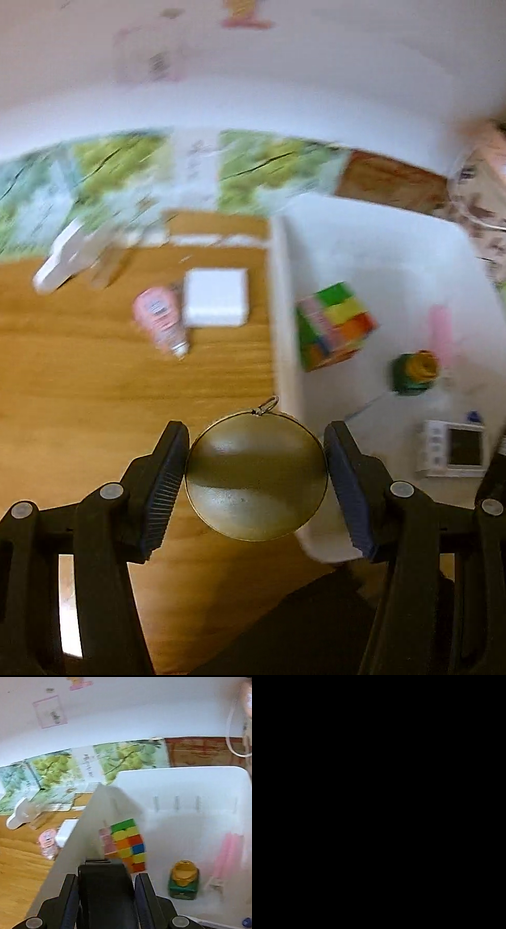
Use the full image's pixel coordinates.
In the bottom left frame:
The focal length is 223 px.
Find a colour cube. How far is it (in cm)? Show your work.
Location: (126, 844)
Opposite edges: (104, 854), (143, 843)
Apparent span = sqrt((143 - 104)**2 + (854 - 843)**2) = 41 px
Physical span ~ 5.2 cm
Distance from the camera = focal length * physical span / apparent span = 223 * 5.2 / 41 = 28.3 cm
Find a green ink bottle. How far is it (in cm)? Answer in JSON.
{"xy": [184, 880], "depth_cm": 24.2}
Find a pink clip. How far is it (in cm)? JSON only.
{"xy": [227, 856], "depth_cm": 27.3}
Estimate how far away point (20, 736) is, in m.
0.51
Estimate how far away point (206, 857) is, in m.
0.30
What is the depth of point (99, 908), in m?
0.10
